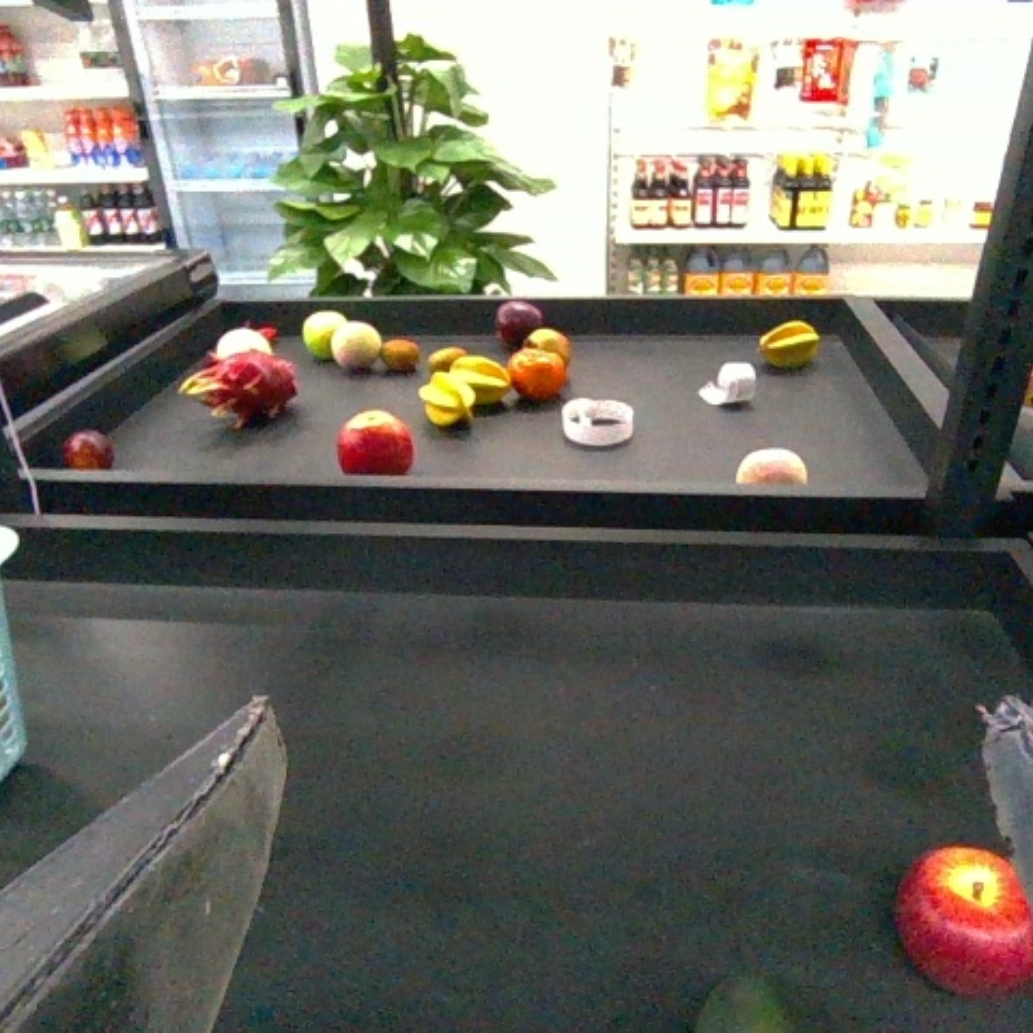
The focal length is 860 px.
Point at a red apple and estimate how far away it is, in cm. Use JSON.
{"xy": [375, 440], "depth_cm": 105.3}
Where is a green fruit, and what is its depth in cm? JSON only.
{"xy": [728, 1001], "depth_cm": 47.4}
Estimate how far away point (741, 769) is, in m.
0.67
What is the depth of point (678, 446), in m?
1.16
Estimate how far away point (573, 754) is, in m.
0.69
